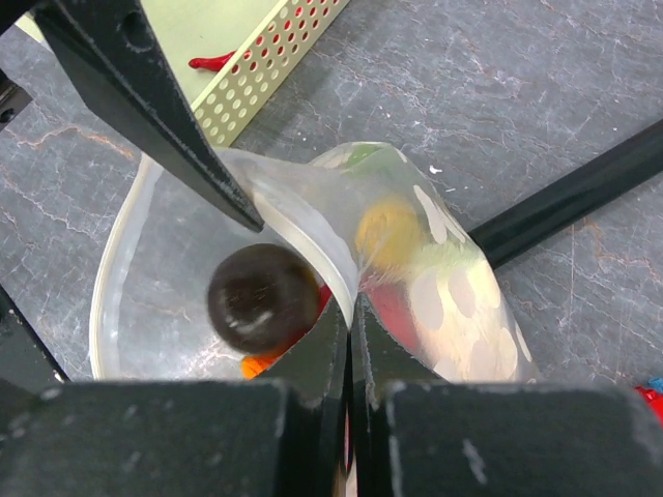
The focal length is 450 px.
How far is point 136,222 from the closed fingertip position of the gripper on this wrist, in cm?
11.5

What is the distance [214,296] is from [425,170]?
22.0 cm

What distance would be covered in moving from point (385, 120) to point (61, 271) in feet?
1.050

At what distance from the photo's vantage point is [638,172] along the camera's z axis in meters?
0.321

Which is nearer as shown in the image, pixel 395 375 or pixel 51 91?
pixel 395 375

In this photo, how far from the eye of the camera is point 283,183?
167 mm

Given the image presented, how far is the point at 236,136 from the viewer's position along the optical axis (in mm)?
412

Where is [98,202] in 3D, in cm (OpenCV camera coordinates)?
(-21.3, -4.2, 42.1)

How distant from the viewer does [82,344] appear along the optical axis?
39.6 centimetres

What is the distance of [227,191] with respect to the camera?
6.03 inches

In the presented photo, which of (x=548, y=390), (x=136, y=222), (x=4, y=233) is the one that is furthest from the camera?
(x=4, y=233)

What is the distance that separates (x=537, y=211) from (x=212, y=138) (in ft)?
0.872

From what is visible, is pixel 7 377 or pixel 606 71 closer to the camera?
pixel 606 71

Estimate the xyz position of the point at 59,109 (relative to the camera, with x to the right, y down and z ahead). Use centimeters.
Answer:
(-26.4, -13.6, 44.7)

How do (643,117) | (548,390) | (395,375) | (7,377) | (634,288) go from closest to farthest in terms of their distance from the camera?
1. (548,390)
2. (395,375)
3. (634,288)
4. (643,117)
5. (7,377)

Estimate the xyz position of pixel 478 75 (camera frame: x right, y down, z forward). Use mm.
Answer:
(130, -153, 388)

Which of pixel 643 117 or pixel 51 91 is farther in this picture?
pixel 51 91

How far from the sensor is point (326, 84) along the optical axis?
0.409 m

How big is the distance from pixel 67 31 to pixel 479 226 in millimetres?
298

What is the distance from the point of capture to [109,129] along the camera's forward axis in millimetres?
434

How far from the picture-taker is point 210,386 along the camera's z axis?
0.035 metres

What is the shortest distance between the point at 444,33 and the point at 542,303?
25.4cm

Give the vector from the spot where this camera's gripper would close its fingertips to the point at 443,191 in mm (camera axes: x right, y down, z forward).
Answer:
(89, -66, 224)

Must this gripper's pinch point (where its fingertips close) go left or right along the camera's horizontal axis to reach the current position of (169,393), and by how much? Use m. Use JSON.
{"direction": "left", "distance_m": 0.019}

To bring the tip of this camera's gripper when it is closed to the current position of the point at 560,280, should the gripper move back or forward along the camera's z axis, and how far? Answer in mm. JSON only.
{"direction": "forward", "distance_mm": 195}

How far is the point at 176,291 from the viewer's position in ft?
0.788

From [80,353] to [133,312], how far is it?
8.32 inches
